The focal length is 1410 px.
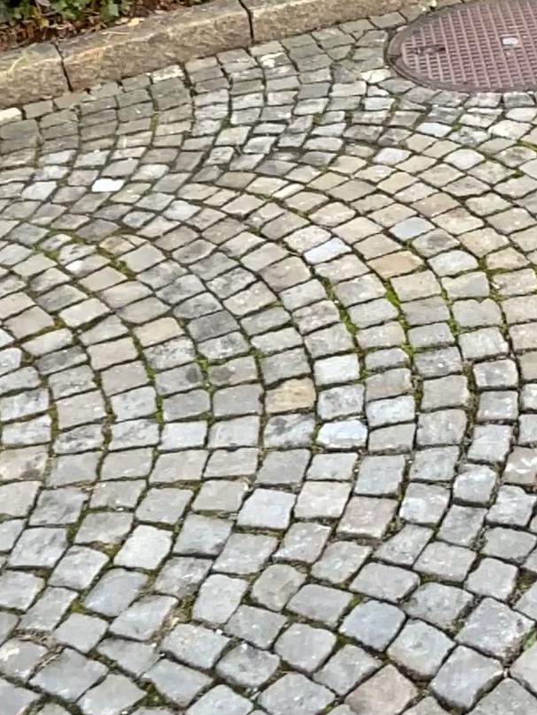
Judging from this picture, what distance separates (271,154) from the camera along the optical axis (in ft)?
12.0

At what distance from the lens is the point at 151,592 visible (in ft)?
7.86

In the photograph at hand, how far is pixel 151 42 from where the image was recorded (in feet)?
14.1

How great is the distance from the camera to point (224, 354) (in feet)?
9.66

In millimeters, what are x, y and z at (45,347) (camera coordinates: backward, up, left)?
(-3084, 25, 476)

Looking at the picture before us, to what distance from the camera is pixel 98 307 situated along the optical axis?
3.18 metres

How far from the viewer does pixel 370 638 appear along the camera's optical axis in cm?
222

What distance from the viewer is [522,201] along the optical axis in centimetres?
326

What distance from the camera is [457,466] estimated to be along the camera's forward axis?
2514 mm

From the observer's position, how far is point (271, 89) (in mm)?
4011
